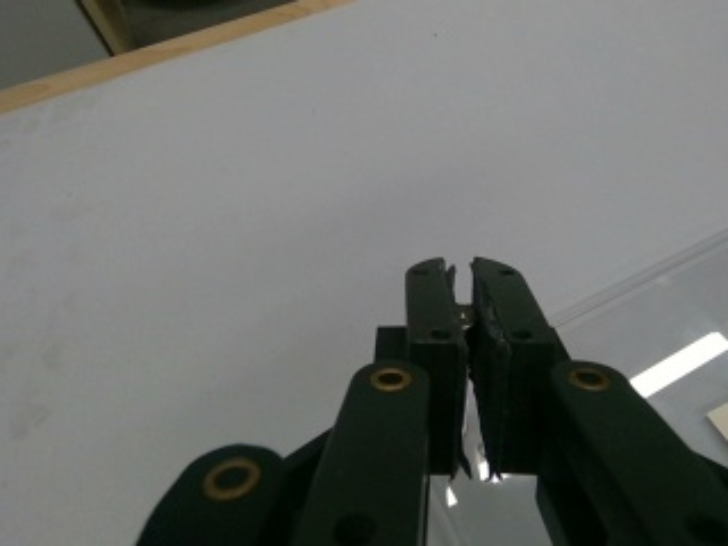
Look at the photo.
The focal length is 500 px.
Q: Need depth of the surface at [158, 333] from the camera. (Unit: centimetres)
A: 18.3 centimetres
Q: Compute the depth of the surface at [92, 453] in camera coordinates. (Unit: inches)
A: 6.3 inches
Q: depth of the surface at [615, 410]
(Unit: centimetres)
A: 6.2 centimetres
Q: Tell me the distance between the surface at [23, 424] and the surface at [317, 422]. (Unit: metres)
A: 0.097 metres
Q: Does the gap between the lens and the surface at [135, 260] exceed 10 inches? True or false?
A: false
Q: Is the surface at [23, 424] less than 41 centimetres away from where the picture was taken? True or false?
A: true
